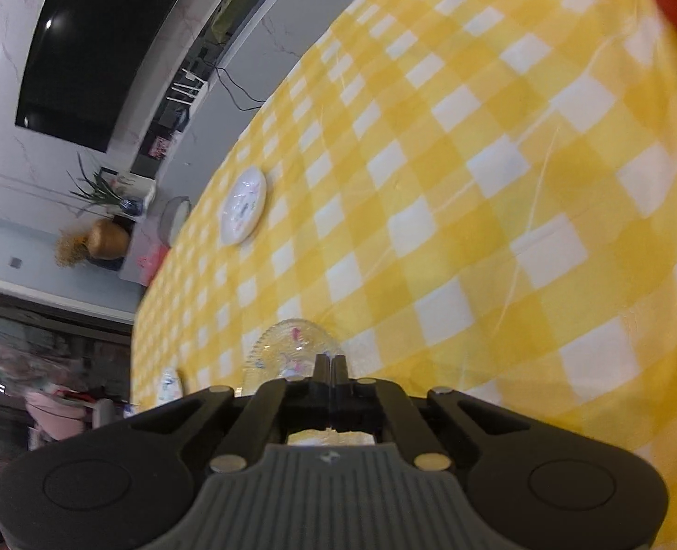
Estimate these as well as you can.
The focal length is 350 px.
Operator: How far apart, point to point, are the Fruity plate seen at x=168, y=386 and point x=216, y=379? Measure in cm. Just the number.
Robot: 17.9
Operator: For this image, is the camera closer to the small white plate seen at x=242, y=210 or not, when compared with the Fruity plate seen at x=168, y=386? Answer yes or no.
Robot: yes
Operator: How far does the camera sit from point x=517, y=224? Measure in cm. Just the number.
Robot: 15.4
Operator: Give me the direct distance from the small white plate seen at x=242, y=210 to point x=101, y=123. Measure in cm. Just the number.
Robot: 168.4
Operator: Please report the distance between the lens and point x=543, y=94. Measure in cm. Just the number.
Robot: 15.0
